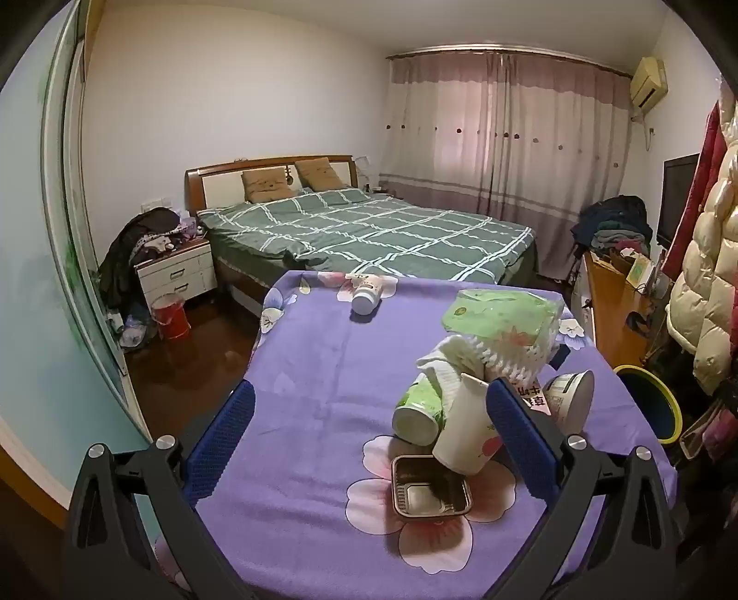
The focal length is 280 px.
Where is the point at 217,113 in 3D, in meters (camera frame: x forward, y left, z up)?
(1.724, 1.234, 1.589)

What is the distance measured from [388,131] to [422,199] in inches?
41.25

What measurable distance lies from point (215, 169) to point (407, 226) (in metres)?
1.616

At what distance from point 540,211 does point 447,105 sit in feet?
5.330

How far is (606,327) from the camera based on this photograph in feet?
2.596

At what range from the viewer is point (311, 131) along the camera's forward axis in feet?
8.199

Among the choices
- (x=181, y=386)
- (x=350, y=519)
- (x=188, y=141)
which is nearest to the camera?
(x=350, y=519)

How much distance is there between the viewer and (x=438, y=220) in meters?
2.000

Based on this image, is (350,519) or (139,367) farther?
(139,367)

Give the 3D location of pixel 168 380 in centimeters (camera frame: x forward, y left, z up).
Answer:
(125.5, 109.7, -42.3)

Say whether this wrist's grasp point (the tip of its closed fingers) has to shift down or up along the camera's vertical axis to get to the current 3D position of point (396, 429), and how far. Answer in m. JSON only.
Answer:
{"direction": "down", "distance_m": 0.095}

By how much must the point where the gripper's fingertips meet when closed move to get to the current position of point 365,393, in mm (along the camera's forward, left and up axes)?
(216, 1, -78)

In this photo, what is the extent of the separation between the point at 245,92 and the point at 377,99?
1837 mm

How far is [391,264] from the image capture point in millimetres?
1183

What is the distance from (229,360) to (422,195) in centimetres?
286.2

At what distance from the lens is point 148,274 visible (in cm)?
144.3

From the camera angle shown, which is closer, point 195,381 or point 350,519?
point 350,519

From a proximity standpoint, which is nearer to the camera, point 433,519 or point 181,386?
point 433,519

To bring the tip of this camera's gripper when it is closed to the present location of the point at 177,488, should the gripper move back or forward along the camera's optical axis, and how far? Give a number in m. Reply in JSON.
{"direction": "back", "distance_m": 0.085}

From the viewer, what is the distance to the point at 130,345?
1.384 m

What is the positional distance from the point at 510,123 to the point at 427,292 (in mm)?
2938

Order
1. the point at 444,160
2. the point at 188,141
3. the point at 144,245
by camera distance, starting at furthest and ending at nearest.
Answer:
the point at 444,160
the point at 188,141
the point at 144,245

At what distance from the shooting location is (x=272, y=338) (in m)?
0.437

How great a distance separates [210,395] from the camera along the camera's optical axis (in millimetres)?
1217

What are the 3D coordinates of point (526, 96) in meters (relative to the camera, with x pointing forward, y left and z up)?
(2.033, -1.691, 2.194)

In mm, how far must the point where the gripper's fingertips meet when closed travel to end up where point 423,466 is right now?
171

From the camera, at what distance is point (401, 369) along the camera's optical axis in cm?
38.9
